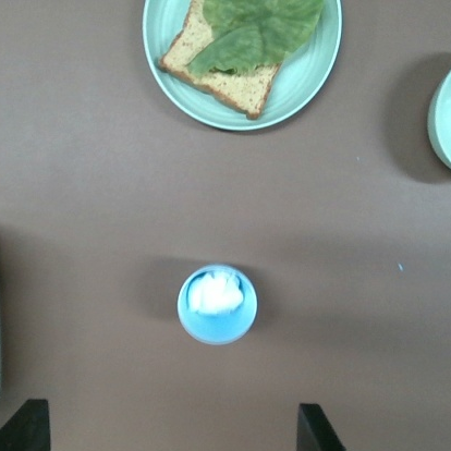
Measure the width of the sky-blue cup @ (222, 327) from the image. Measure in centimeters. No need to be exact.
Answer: 8
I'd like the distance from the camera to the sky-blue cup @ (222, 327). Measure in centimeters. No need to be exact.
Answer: 45
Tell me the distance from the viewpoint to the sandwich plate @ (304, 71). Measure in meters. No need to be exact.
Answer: 0.44
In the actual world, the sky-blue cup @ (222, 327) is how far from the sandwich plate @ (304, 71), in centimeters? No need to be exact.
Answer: 28
